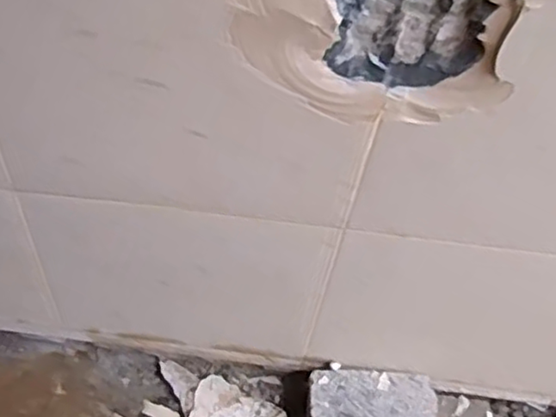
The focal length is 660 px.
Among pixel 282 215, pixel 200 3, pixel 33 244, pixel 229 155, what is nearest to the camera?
pixel 200 3

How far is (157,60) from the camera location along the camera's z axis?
1.631 feet

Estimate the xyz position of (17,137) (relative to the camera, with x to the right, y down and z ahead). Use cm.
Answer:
(-23.1, -6.4, 56.6)

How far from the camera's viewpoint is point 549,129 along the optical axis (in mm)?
539

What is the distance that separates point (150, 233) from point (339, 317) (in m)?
0.245

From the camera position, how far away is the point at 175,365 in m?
0.912

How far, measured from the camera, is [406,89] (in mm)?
520

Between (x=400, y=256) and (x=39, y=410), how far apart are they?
540mm

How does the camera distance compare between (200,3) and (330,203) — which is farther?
(330,203)

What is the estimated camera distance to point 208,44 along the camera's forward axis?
1.595 ft

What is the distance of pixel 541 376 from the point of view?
849 millimetres

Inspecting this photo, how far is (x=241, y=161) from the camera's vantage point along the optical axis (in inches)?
22.75

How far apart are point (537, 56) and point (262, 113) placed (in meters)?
0.195

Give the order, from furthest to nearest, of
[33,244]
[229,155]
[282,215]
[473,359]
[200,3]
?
[473,359], [33,244], [282,215], [229,155], [200,3]

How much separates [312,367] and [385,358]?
0.304 ft

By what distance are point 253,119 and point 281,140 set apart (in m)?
0.032

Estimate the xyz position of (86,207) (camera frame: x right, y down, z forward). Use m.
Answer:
(-0.193, -0.002, 0.647)

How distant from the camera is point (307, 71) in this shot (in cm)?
50.6

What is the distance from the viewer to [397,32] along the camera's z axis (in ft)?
1.615

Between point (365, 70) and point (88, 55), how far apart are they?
0.208 metres

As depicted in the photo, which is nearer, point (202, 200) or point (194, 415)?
point (202, 200)

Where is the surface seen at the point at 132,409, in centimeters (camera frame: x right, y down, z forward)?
(-20.1, 28.1, 88.2)

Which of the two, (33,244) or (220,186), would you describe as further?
(33,244)
